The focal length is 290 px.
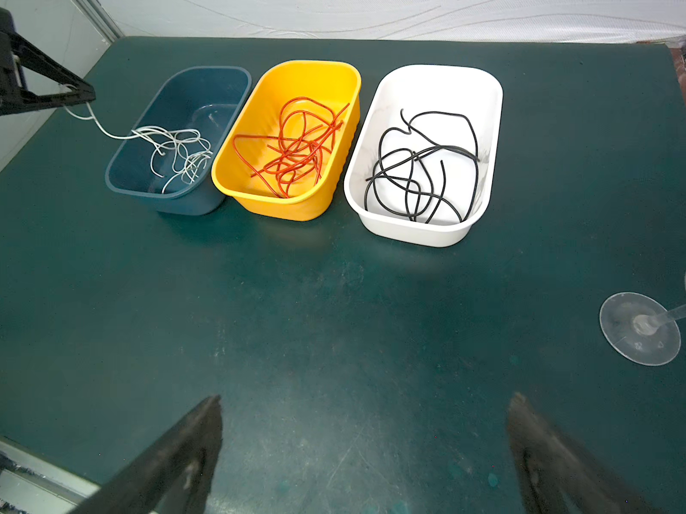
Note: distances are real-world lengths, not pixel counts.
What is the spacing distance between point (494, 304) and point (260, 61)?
612 mm

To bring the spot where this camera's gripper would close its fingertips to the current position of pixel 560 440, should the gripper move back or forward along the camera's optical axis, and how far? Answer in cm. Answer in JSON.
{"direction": "back", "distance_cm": 2.6}

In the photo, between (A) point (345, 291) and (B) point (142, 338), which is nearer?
(A) point (345, 291)

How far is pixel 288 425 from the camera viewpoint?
31.1 centimetres

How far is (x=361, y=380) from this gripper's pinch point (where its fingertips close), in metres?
0.230

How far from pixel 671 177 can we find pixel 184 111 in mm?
732

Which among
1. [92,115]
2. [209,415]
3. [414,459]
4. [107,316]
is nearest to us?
[209,415]

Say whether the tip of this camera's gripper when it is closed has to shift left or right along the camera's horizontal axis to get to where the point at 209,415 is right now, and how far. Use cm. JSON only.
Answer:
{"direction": "left", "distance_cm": 4.6}

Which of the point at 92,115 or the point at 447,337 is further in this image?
the point at 92,115

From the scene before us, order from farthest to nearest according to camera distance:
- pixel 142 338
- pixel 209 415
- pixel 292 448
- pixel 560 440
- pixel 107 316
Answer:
pixel 107 316, pixel 142 338, pixel 292 448, pixel 209 415, pixel 560 440

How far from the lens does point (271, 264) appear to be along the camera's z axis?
0.392 metres

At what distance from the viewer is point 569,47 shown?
1.442 feet

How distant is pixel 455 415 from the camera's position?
0.280 meters

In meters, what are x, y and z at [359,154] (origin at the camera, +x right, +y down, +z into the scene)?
(0.023, -0.121, 0.360)

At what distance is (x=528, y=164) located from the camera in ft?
1.213

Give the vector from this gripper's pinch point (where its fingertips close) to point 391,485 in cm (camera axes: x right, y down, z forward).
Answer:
(3.9, 15.0, 17.5)

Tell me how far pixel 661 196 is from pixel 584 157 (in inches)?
3.70

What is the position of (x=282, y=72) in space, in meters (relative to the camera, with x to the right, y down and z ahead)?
(-0.095, -0.279, 0.462)

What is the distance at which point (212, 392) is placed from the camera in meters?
0.341

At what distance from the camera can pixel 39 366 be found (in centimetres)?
40.4

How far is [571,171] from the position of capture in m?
0.353

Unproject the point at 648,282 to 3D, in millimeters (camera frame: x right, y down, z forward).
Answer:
(328, 26, 286)

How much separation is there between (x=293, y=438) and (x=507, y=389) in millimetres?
220

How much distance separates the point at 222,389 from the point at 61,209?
0.434 meters

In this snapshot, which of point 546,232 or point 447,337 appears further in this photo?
point 546,232

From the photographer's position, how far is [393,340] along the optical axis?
1.053 ft

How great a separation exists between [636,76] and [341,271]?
1.698 ft
